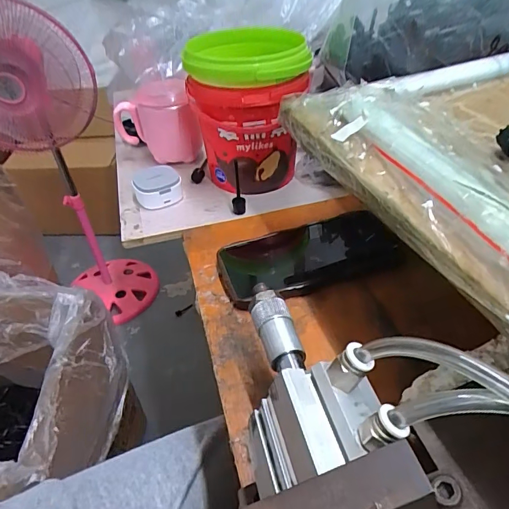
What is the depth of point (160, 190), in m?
0.484
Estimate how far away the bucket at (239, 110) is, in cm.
48.6
